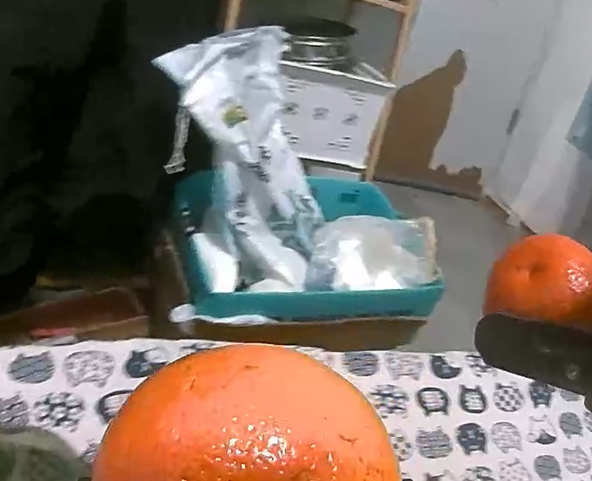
Does the surface at (x=4, y=413) appear deeper in the image than the smaller orange at pixel (x=549, y=280)? yes
What distance is the surface at (x=85, y=187) from the camera at? Answer in centimeters. approximately 61.5 cm
How much further away from here is the surface at (x=276, y=157) than the surface at (x=242, y=80)? Answer in centimeters. approximately 9.9 cm
Hey, which is nearer the camera, the surface at (x=333, y=416) or the surface at (x=166, y=25)? the surface at (x=333, y=416)
How far back from the lens is the surface at (x=186, y=151)? Answer in centimeters. approximately 65.9 cm
how far apart the surface at (x=85, y=187) and the smaller orange at pixel (x=549, y=280)
Answer in centimeters. approximately 59.2 cm
